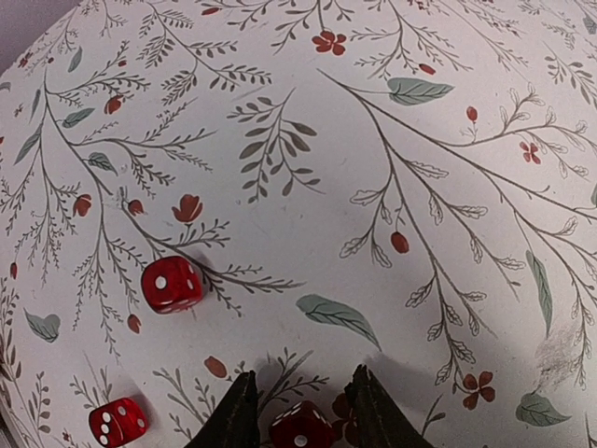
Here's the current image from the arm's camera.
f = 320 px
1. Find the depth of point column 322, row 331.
approx. 10.1 cm
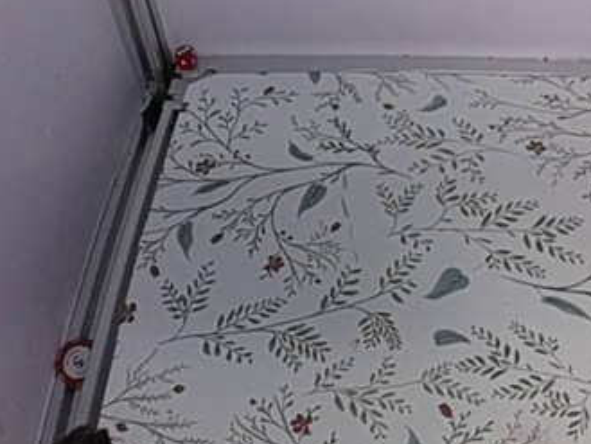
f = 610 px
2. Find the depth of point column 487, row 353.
approx. 36.2 cm
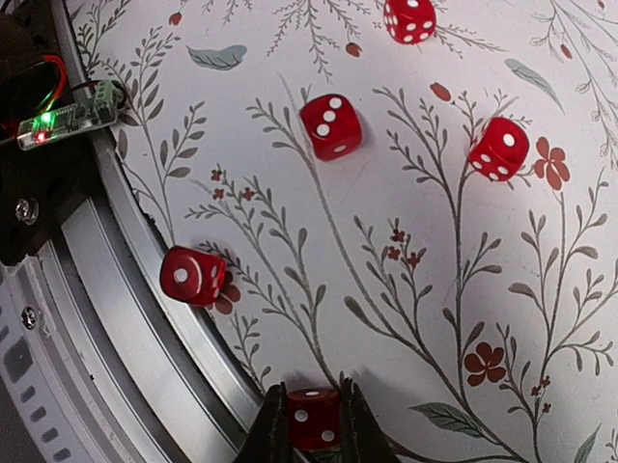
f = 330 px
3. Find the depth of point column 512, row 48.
approx. 10.7 cm
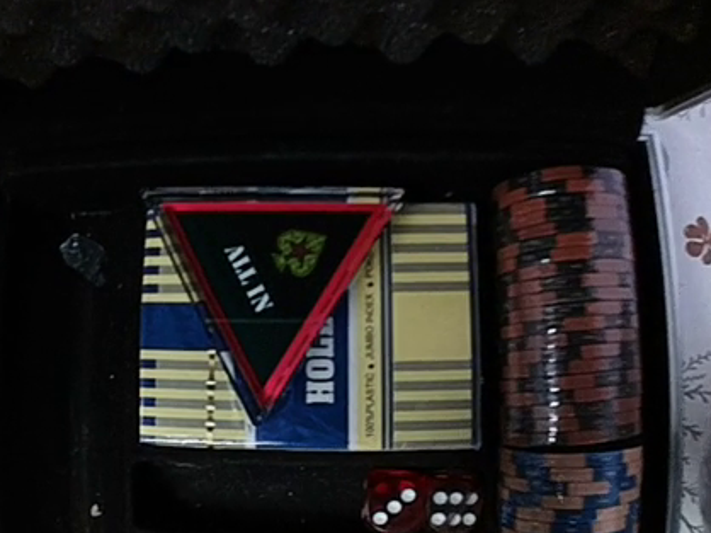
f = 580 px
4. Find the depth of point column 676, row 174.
approx. 18.3 cm
